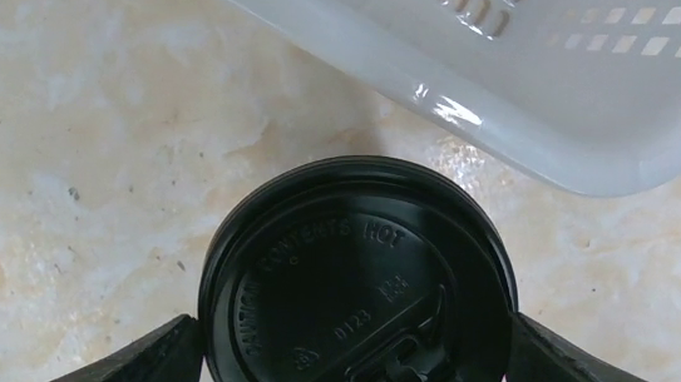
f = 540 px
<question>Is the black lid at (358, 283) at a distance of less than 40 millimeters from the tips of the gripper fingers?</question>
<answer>yes</answer>
